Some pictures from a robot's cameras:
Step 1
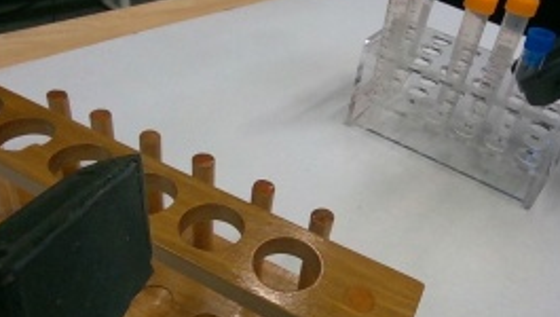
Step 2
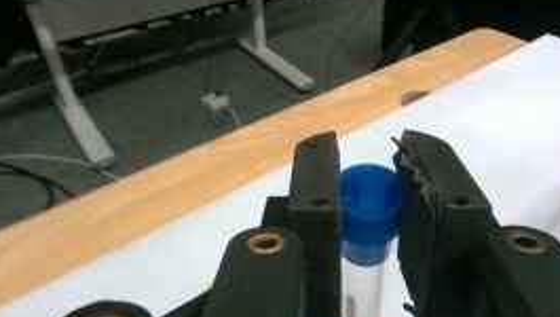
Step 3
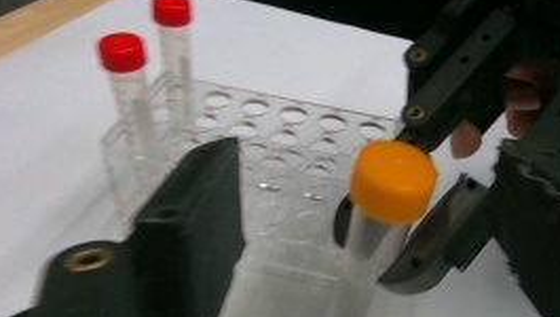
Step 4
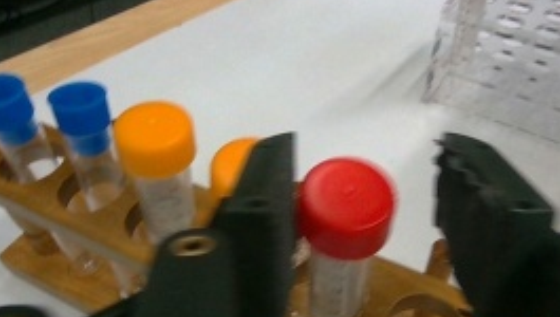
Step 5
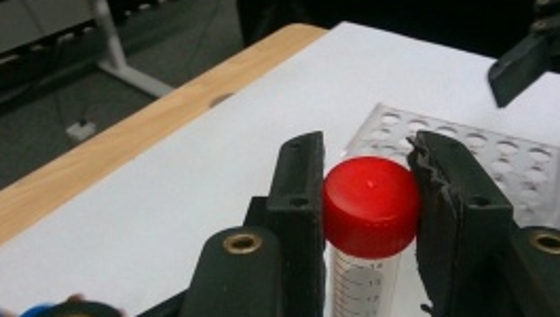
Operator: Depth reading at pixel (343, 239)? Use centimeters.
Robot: 9 cm.
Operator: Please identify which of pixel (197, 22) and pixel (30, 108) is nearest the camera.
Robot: Pixel (30, 108).
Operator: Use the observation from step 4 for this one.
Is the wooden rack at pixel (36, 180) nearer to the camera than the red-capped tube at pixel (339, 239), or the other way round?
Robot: The red-capped tube.
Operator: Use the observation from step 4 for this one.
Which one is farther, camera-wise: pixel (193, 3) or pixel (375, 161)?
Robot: Pixel (193, 3).
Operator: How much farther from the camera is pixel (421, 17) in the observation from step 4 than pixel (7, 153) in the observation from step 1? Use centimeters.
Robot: 23 cm.
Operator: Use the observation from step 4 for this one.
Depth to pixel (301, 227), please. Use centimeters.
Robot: 9 cm.
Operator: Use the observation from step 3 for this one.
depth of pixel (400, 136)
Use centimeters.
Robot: 15 cm.
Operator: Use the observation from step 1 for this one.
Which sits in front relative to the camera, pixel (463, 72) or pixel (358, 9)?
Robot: Pixel (463, 72).
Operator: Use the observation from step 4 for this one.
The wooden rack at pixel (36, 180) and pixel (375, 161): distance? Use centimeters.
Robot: 19 cm.
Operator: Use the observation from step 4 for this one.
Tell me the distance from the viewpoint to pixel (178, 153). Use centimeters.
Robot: 13 cm.
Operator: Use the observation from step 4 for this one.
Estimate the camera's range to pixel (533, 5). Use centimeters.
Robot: 28 cm.
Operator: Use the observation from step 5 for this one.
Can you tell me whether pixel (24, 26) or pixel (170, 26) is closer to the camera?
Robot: Pixel (24, 26).
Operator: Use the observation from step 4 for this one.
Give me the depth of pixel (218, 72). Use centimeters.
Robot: 36 cm.
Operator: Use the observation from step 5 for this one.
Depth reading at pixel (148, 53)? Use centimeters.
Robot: 209 cm.
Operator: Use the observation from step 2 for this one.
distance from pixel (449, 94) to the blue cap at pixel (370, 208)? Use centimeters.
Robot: 44 cm.
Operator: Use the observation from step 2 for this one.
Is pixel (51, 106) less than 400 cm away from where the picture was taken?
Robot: Yes.
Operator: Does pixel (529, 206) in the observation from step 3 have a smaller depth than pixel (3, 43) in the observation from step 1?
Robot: Yes.
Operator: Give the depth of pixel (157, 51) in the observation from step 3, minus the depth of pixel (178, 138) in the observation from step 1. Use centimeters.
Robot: 12 cm.
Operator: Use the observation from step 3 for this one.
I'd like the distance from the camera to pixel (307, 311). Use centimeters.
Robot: 26 cm.
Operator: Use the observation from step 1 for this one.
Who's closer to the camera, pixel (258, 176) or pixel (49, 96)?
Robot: Pixel (49, 96).
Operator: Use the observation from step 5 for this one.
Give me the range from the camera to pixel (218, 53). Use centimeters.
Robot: 204 cm.
